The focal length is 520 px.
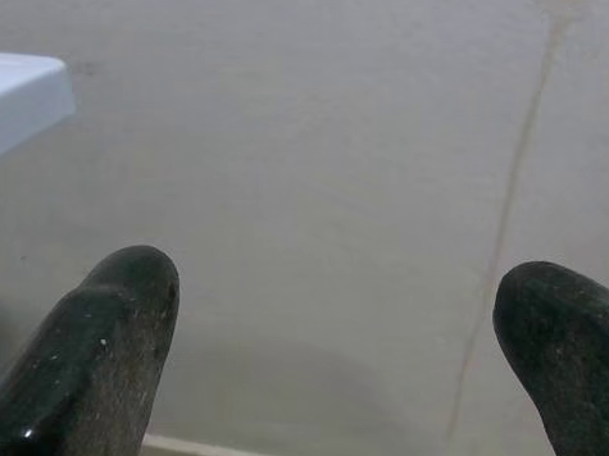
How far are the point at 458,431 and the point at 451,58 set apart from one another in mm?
552

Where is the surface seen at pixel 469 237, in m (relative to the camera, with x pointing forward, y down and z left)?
(0.618, 0.012, -0.196)

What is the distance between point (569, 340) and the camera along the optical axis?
80mm

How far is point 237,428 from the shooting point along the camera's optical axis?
844 millimetres

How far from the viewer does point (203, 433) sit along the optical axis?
2.821ft

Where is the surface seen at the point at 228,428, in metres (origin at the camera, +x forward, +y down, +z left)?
(0.847, 0.330, 0.124)

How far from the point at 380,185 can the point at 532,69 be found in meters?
0.195

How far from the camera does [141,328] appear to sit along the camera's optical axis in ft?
0.260

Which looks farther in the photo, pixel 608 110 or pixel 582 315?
pixel 608 110

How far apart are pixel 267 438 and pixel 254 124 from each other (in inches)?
20.85

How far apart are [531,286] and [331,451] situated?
828mm

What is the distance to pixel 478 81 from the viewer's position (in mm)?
530

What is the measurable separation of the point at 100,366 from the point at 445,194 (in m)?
0.566

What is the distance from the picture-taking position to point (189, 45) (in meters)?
0.555

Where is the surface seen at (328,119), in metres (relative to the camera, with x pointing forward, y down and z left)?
(0.572, -0.118, -0.027)

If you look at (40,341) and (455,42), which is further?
(455,42)

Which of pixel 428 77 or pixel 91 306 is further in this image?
pixel 428 77

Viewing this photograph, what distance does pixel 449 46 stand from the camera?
1.699 ft

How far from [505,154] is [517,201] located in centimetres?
6.0

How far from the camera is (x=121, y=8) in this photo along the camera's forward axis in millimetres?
548

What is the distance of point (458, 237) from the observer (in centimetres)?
62.0
